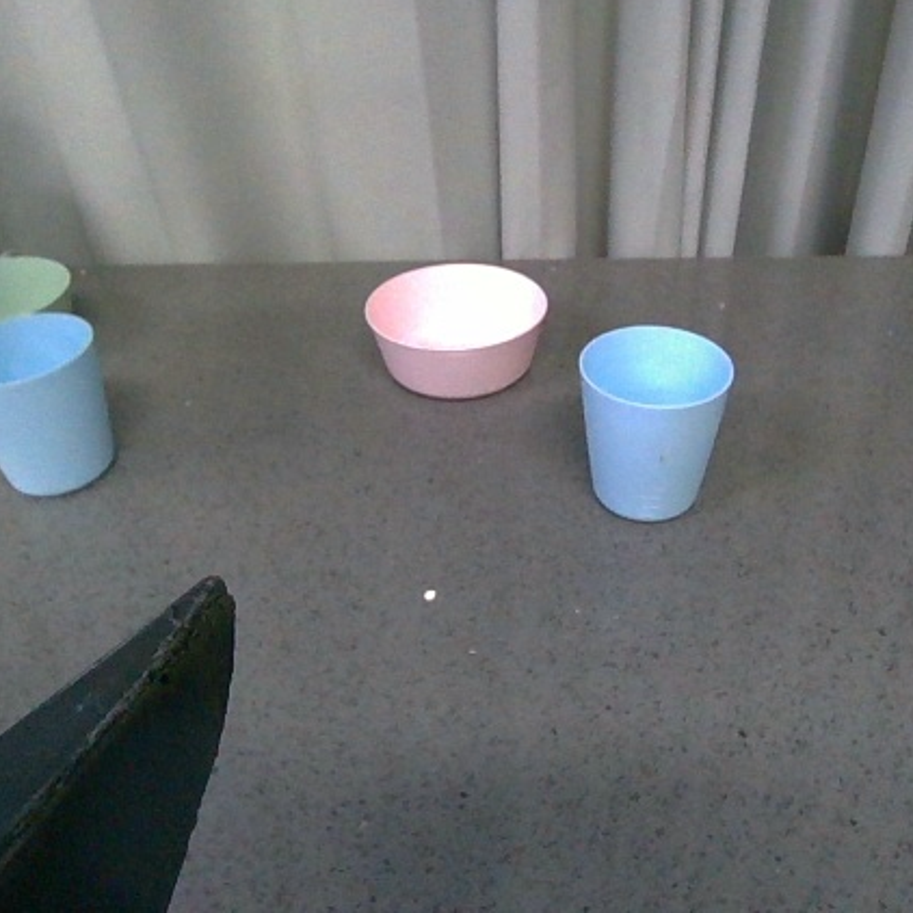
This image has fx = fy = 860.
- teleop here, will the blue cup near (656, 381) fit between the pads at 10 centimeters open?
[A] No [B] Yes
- B
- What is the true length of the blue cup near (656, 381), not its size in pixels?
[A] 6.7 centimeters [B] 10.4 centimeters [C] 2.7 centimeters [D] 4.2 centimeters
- B
